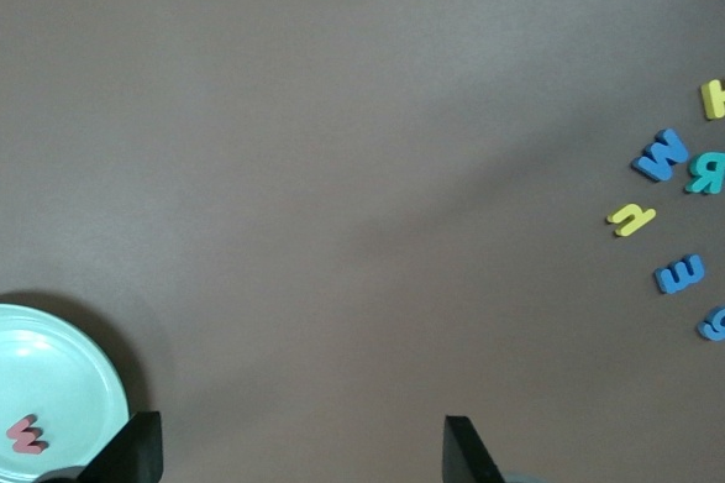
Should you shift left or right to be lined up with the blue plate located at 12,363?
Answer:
left
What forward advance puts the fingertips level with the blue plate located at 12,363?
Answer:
0.247 metres
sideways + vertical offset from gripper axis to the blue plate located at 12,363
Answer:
0.271 metres to the left, 0.052 metres down
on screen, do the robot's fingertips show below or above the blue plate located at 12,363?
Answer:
below
